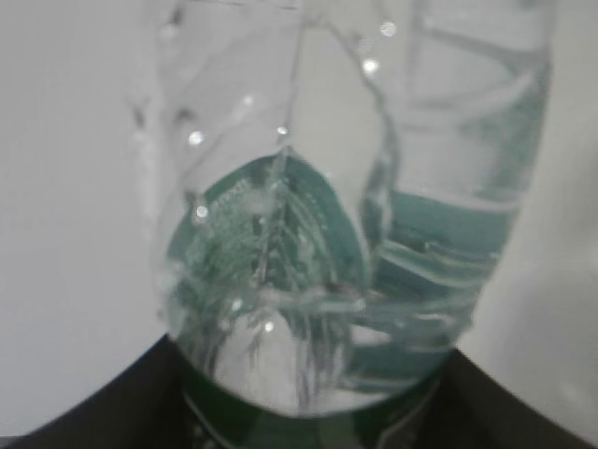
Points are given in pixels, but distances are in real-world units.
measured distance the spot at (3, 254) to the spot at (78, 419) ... 30.0 centimeters
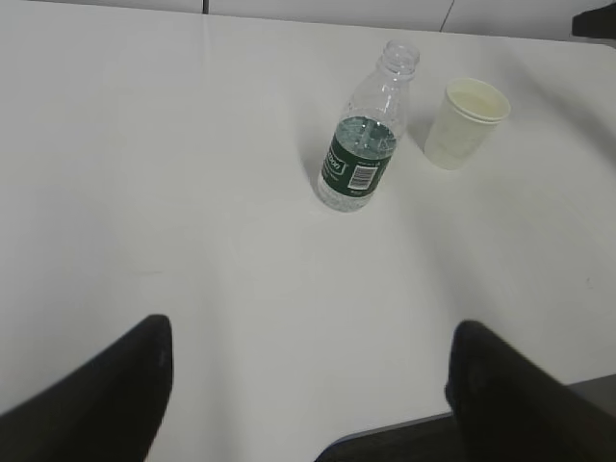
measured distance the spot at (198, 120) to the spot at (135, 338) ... 46.0 centimeters
